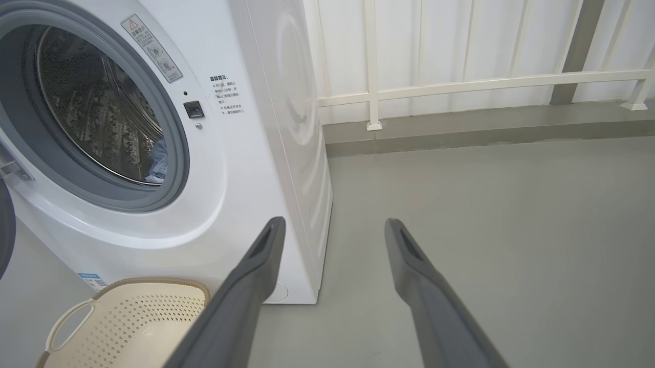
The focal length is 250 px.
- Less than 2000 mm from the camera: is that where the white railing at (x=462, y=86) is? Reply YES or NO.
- YES
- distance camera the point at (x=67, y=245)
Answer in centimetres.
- 50.5 cm
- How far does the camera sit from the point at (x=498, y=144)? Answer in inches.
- 40.2 in
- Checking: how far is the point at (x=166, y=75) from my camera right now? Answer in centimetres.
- 31.0 cm
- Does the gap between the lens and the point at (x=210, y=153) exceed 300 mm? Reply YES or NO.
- YES
